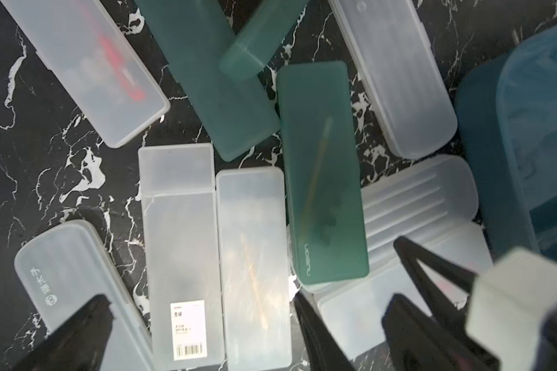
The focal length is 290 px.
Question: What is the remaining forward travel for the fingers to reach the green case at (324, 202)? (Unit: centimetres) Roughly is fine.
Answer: 14

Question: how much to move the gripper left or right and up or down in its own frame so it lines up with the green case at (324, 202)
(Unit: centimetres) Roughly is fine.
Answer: right: 6 and down: 6

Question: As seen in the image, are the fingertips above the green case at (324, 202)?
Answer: no

